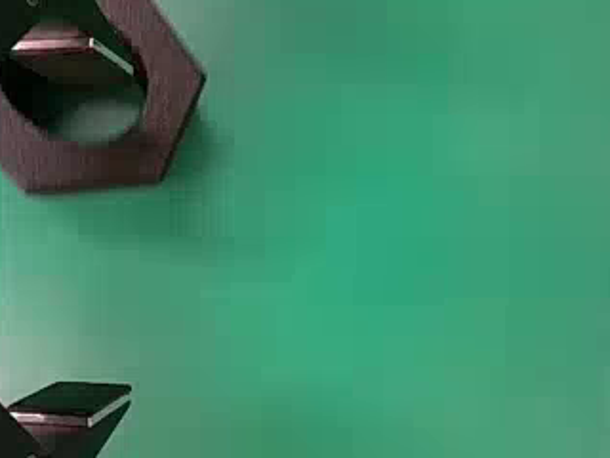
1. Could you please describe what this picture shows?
A gripper's two dark fingers are at the left edge over a green surface, with one of them at the round hole of a dark reddish-brown hexagonal ring that looks like a large nut.
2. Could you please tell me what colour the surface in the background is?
Green
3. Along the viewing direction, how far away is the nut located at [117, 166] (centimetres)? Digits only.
17.4
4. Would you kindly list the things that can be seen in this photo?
A hexagonal nut-shaped ring, two gripper fingers, a plain surface
